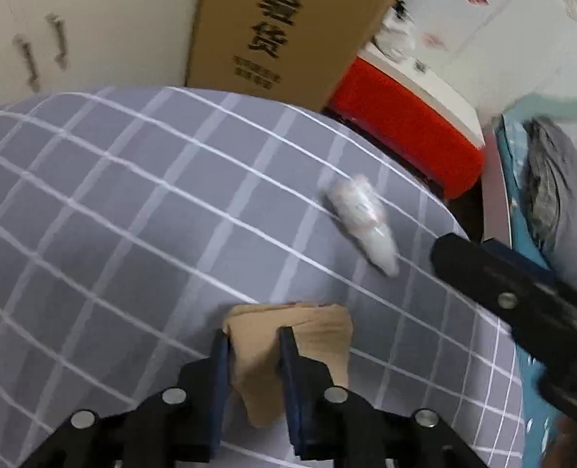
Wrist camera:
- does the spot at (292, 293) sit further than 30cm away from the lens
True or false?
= False.
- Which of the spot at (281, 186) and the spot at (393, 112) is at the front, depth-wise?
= spot at (281, 186)
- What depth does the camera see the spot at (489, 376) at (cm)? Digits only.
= 18.0
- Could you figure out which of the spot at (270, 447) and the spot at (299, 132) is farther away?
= spot at (299, 132)
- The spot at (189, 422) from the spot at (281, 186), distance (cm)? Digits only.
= 13.1
